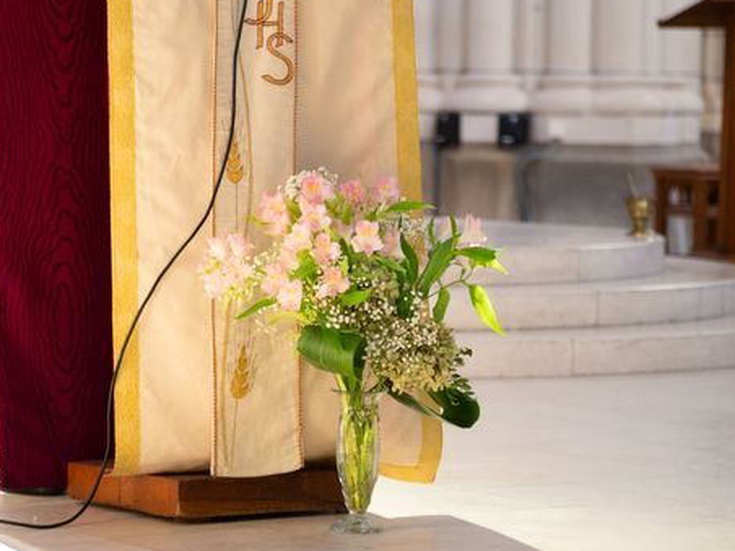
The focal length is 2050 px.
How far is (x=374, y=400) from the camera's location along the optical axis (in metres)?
4.56

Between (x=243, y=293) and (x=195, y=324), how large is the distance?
0.22m

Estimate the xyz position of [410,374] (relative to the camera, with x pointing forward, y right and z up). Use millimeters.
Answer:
(4406, 93, -214)

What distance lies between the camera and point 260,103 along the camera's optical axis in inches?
183

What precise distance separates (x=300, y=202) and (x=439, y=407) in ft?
2.24

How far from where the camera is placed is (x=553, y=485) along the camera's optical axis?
545 cm

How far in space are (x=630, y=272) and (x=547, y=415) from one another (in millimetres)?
2383

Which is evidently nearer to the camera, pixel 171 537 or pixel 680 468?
pixel 171 537

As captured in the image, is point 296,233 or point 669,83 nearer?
point 296,233

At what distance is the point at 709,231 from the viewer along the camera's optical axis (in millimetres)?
12847

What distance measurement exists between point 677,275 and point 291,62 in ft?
16.1

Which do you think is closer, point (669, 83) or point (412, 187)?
point (412, 187)

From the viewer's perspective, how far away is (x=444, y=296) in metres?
4.61

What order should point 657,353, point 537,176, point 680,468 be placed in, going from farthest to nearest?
point 537,176, point 657,353, point 680,468

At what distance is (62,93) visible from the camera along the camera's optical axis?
4.86 metres

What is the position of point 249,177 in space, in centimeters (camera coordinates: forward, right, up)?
(465, -27, 22)

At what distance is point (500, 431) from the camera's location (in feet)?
21.1

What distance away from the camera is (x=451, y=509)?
5053mm

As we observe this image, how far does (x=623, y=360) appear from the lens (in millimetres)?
7921

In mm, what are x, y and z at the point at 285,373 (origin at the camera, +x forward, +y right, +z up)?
(4705, -189, -224)

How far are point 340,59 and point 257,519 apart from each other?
42.9 inches

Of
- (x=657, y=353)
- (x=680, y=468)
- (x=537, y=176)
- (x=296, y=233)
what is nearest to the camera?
(x=296, y=233)

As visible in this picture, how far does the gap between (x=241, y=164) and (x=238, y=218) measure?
0.12m
